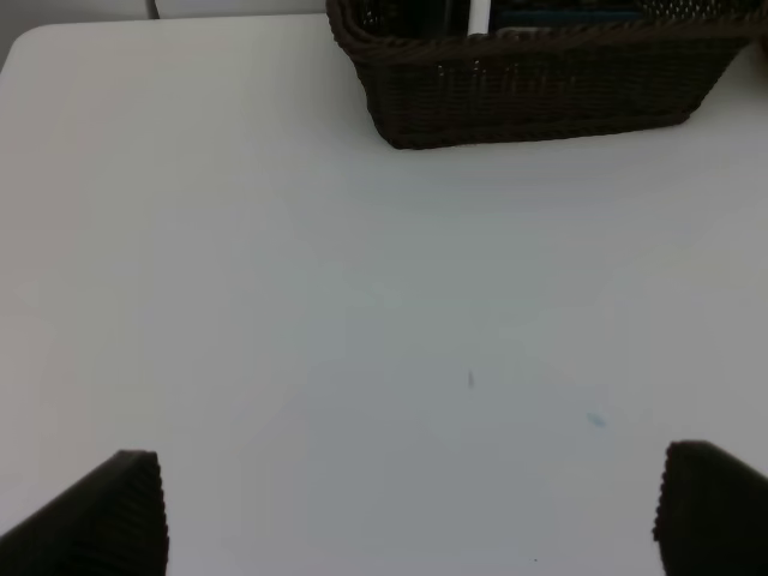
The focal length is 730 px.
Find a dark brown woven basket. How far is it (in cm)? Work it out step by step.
Position in the image: (540, 89)
Edges: (358, 74), (720, 74)
Size in the image = 720 - 358 = 362 px
Actual size ≈ 24.2 cm
Depth = focal length · actual size / size in the image = 730 · 24.2 / 362 = 48.8 cm
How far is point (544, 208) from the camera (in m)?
0.495
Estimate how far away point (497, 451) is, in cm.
39.6
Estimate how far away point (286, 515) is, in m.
0.377
